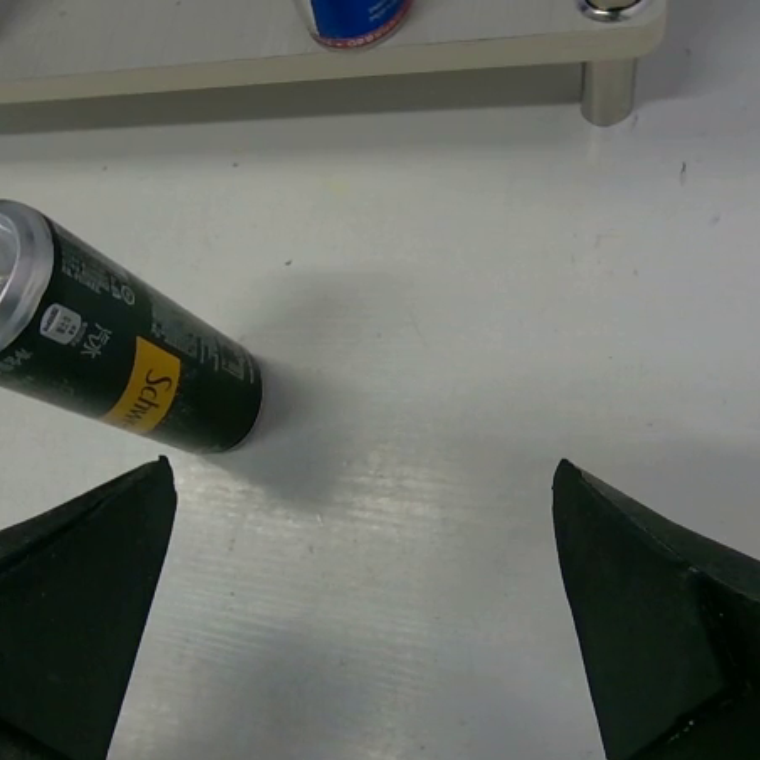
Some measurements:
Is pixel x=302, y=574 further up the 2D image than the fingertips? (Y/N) N
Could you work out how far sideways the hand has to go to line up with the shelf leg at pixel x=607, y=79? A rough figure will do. 4 in to the right
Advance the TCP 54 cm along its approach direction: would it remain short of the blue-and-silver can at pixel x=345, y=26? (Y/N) N
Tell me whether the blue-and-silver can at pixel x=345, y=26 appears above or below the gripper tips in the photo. above
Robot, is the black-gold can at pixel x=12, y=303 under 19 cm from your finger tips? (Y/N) Y
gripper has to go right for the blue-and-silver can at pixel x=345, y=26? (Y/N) N
